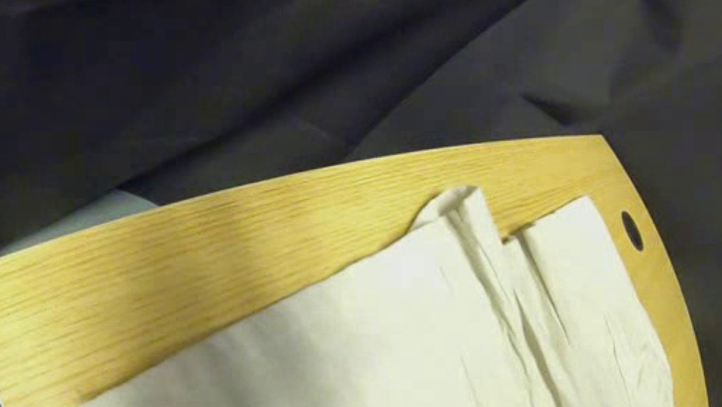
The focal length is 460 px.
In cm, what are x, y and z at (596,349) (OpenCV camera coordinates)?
(20.2, 11.5, 32.1)

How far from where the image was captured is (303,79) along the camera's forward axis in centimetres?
66.8

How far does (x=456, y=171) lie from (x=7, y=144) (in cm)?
48.4

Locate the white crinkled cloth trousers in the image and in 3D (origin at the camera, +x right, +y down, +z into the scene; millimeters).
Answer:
(425,406), at (38, 115, 211)

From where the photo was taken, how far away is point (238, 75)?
0.59m

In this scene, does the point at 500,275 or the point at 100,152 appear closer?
the point at 500,275

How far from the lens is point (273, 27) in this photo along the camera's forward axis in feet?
1.76

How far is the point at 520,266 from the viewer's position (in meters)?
0.30

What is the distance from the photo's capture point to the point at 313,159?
88.2 centimetres

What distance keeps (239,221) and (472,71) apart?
1.652ft

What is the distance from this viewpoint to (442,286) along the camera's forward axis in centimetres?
25.5

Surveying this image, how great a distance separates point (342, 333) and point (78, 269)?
12.6cm

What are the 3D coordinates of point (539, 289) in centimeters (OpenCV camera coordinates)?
(13.0, 5.9, 30.3)

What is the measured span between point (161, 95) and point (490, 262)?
472 mm

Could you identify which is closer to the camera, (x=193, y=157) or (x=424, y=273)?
(x=424, y=273)

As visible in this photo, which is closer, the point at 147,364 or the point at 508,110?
the point at 147,364

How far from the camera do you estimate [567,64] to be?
0.54 m

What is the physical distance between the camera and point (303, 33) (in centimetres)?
56.8
